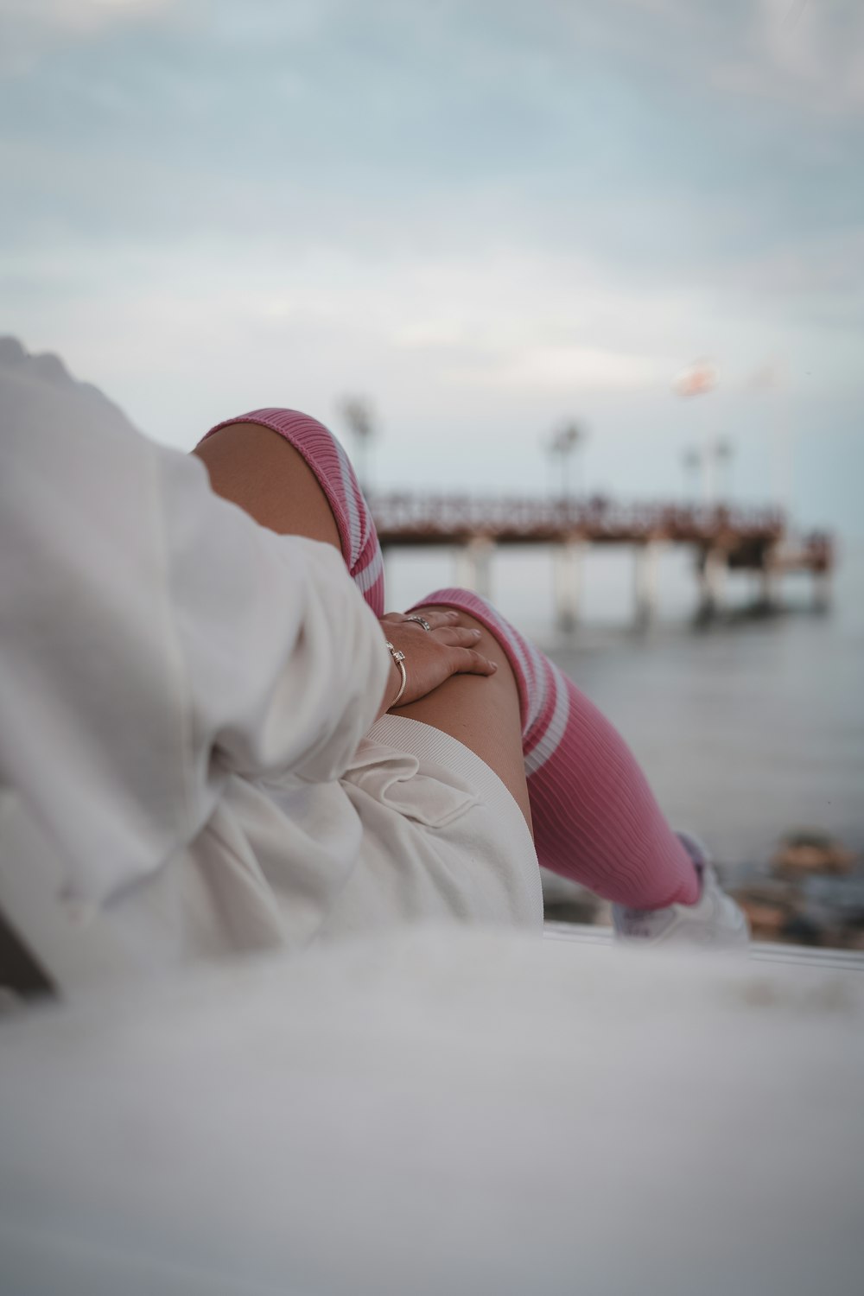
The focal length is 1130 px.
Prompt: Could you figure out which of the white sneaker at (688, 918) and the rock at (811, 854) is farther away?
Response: The rock.

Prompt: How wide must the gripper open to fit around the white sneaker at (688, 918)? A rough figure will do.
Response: 0.1 metres.

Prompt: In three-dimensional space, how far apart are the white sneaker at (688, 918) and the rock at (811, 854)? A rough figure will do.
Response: 3.0 metres.

